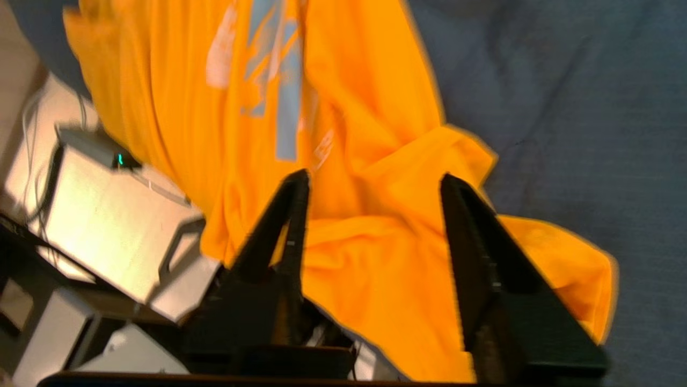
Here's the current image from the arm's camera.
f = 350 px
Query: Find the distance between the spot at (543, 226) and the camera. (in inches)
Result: Around 8.3 inches.
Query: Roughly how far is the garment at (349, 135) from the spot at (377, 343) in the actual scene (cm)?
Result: Around 15.4 centimeters.
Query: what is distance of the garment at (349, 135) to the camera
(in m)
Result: It's about 0.239 meters away.
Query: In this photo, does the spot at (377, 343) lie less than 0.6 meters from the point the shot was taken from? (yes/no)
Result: yes
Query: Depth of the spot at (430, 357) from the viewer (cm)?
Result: It's 24.6 centimeters away.
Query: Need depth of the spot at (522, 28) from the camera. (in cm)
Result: Depth: 22.4 centimeters.
